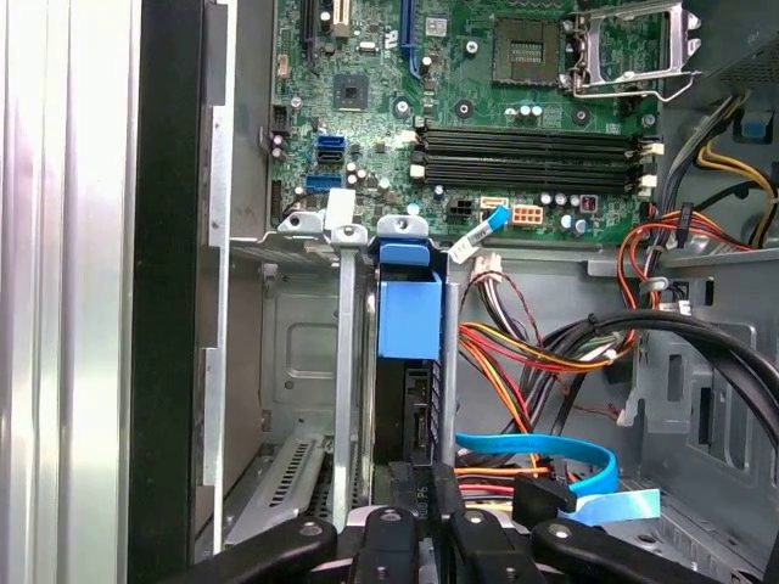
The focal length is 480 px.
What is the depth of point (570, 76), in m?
0.302
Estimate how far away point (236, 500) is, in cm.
21.9
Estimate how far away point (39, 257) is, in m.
0.314
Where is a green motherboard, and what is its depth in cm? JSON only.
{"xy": [374, 72], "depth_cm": 30.0}
